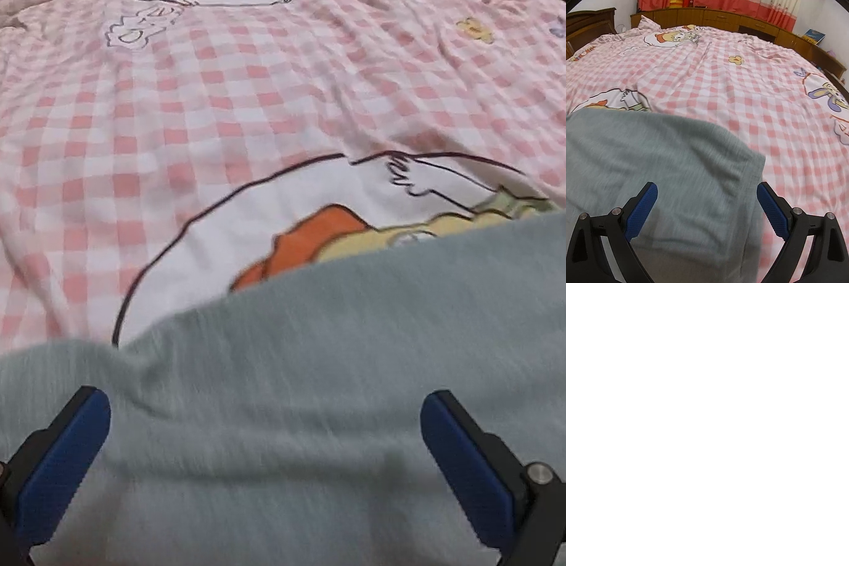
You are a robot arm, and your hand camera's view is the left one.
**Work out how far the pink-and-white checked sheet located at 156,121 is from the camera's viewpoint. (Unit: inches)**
Roughly 9.6 in.

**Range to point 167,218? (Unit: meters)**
Its depth is about 0.218 m.

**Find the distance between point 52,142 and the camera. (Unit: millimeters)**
Around 225 mm.

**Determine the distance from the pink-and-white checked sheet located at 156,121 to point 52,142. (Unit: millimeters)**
Around 80 mm.

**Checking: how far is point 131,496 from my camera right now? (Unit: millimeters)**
Estimated at 133 mm.

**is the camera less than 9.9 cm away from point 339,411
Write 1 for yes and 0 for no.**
0

